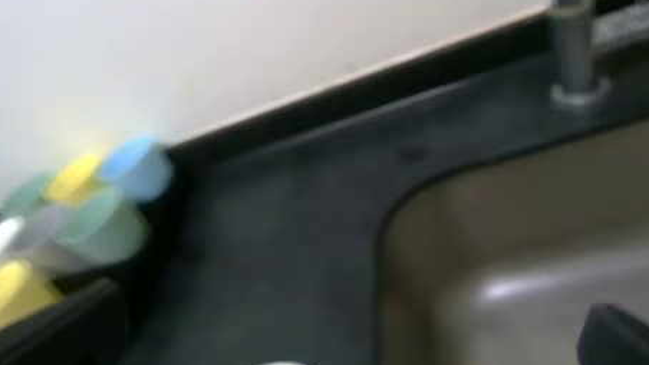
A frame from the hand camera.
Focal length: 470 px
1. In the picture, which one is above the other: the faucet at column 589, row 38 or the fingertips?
the faucet at column 589, row 38
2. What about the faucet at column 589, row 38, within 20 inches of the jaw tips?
yes
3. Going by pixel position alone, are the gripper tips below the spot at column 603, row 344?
no
